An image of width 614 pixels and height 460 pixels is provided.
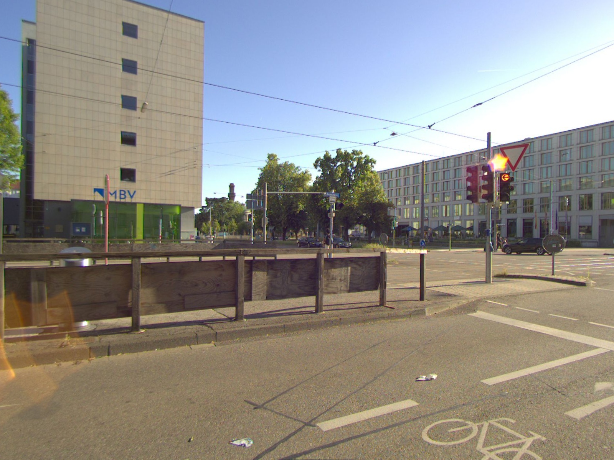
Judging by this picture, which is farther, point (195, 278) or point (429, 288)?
point (429, 288)

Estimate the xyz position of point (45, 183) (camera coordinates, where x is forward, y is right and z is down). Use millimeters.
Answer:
(33192, -22440, -3823)

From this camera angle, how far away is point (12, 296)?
4.53 m

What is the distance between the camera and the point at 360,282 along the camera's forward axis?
22.9 ft

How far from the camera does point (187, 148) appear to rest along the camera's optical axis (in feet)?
128

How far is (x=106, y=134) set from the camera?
116 feet

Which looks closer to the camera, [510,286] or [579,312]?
[579,312]

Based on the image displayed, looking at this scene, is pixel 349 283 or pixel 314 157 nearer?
pixel 349 283

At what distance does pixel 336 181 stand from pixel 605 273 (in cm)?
5410

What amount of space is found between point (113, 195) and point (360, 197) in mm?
35993

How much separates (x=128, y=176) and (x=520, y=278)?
3681 centimetres

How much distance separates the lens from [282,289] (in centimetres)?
617

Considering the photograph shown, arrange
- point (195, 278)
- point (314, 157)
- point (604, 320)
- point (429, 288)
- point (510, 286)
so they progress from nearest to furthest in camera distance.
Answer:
point (195, 278)
point (604, 320)
point (429, 288)
point (510, 286)
point (314, 157)

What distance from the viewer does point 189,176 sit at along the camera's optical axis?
128 ft

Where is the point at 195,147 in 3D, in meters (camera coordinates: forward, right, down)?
(39.27, -11.45, -8.23)

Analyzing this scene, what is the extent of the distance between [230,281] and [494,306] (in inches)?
213

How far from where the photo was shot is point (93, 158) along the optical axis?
34916mm

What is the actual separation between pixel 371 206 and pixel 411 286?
5141 cm

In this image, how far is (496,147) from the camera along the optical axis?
1079 centimetres

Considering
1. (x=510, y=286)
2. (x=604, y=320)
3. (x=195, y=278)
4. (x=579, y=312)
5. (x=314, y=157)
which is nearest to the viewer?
(x=195, y=278)

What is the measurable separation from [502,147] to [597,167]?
260 feet

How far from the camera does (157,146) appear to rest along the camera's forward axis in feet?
123

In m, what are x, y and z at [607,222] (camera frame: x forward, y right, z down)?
(69.76, 56.68, -1.33)
